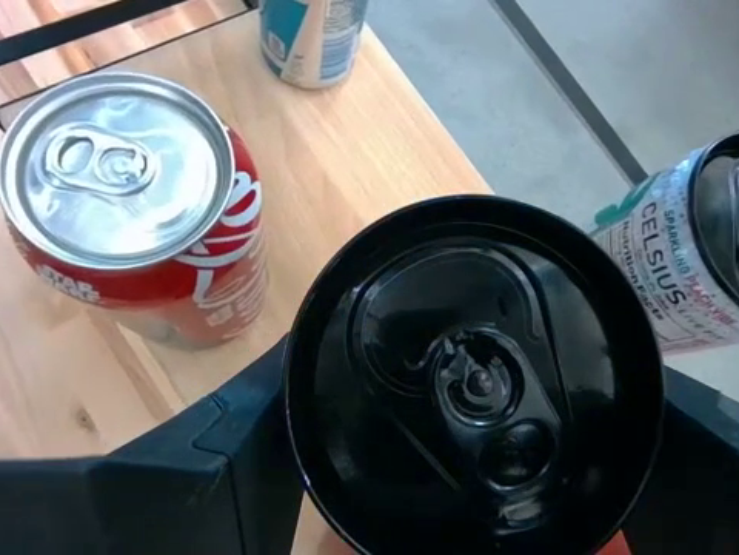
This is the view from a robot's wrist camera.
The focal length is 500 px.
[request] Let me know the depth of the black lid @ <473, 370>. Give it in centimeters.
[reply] 6.8
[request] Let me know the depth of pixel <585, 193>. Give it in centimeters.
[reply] 149.5
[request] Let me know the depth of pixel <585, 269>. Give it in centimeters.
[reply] 7.2
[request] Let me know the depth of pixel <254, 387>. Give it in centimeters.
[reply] 8.0
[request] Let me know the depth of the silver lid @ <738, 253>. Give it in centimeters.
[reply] 11.4
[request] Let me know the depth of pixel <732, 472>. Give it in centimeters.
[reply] 5.7
